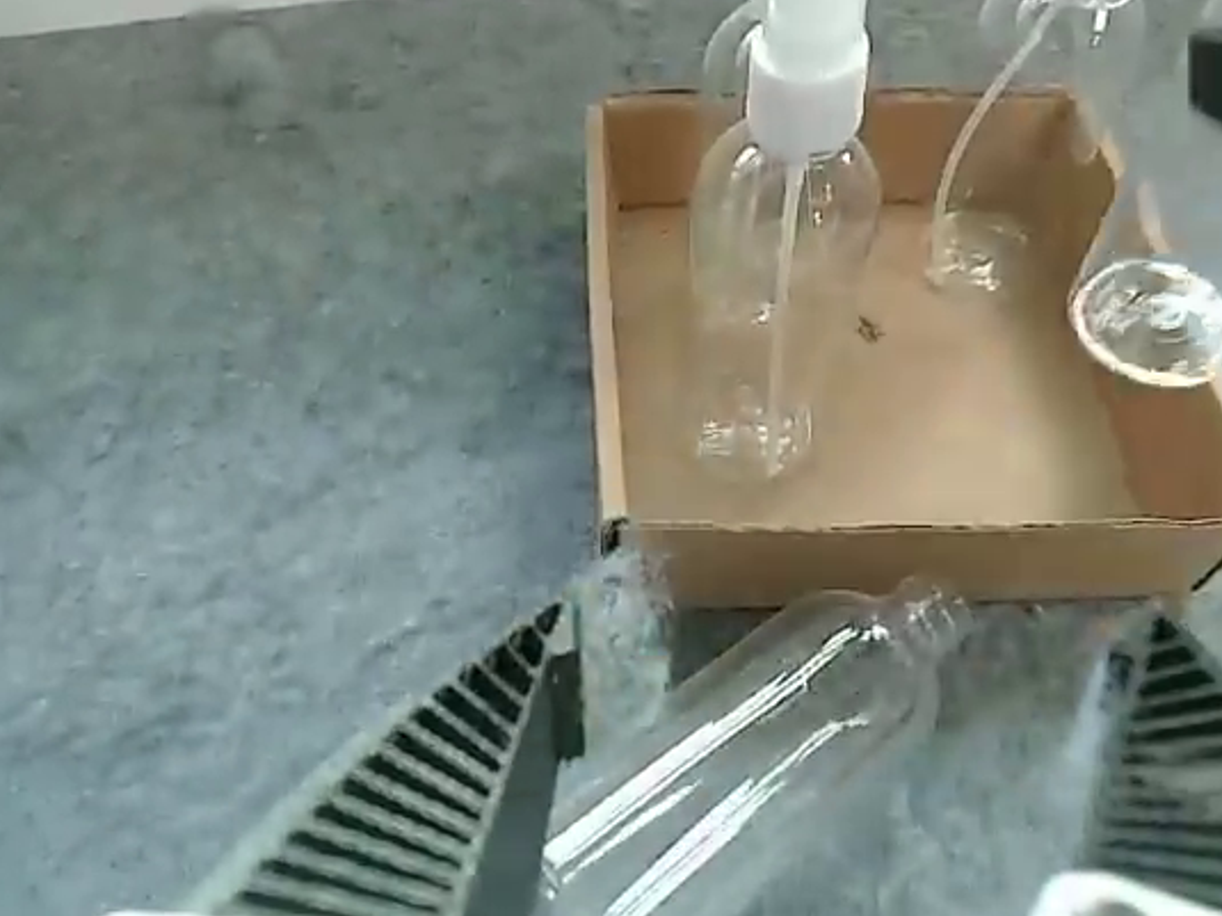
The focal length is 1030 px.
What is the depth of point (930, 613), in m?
0.260
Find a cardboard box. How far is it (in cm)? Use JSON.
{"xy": [987, 462], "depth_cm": 28.5}
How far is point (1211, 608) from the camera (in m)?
0.263
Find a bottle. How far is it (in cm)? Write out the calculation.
Position in the image: (713, 802)
Opposite edges: (681, 687), (816, 829)
Apparent size = sqrt((816 - 681)**2 + (829 - 687)**2) = 196 px
Real size ~ 4.4 cm
Distance = focal length * real size / apparent size = 1030 * 4.4 / 196 = 23.1 cm
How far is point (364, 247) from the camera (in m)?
0.328
